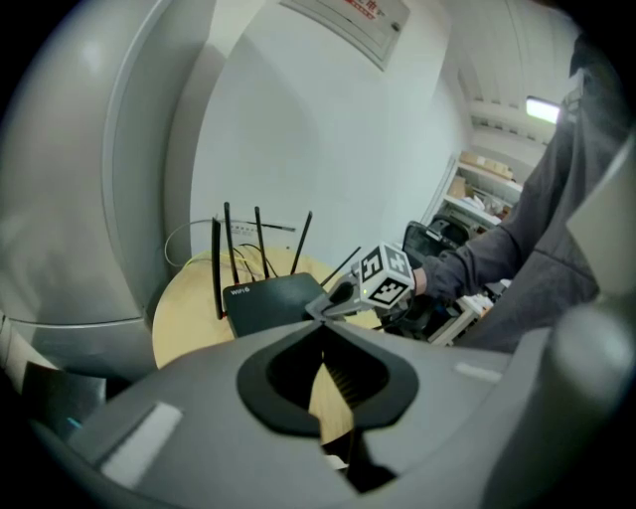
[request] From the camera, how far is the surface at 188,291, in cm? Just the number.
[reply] 27.6
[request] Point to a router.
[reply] 270,301
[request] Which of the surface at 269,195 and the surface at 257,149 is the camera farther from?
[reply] surface at 269,195
